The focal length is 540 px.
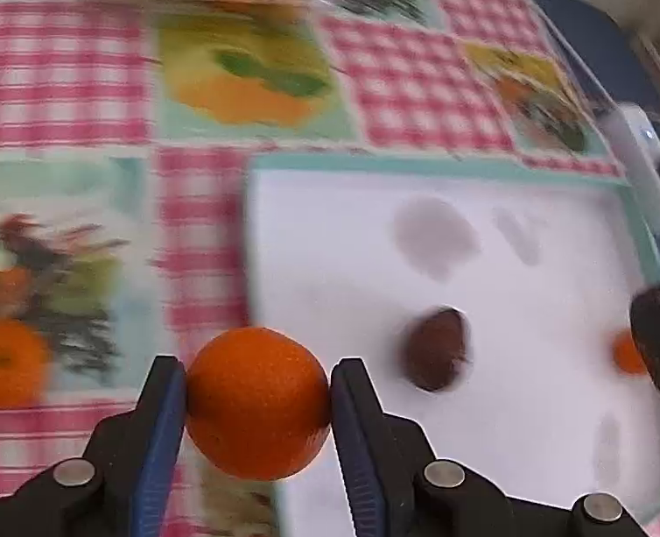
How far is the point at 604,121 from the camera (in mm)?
438

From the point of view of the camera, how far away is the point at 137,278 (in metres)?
0.24

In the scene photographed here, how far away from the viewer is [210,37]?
1.002 ft

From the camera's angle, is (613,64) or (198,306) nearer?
(198,306)

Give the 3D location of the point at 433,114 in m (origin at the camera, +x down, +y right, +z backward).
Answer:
(-0.100, 0.071, -0.342)

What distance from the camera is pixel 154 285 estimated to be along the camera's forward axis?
240mm

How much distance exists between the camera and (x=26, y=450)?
19.1 centimetres

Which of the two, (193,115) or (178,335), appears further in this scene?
(193,115)

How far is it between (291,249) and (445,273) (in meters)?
0.09

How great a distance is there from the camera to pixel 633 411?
32.3 cm

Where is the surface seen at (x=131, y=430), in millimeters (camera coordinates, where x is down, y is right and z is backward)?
(27, -32, -82)

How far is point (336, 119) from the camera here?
0.31 metres

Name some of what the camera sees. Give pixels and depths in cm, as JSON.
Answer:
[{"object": "checkered tablecloth", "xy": [42, 78], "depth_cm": 24.9}, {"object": "mandarin", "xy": [258, 404], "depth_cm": 10.8}, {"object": "date", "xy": [436, 349], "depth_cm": 24.7}]

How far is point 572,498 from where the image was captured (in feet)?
0.92

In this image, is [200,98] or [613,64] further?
[613,64]

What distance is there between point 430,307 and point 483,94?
7.25 inches

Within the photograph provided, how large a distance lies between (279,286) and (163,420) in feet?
0.56

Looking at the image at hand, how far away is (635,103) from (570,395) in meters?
0.37
